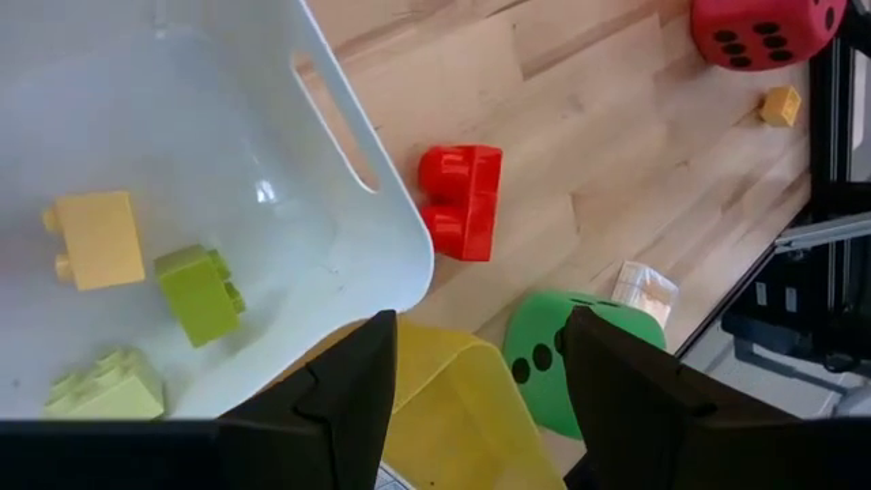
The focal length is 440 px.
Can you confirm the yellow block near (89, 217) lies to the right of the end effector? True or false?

False

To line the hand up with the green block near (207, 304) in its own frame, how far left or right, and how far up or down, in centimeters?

10.3 centimeters left; 2.5 centimeters down

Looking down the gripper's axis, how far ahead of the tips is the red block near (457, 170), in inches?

5.5 inches

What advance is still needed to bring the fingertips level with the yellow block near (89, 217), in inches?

1.8 inches

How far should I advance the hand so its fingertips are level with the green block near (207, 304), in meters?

0.061 meters

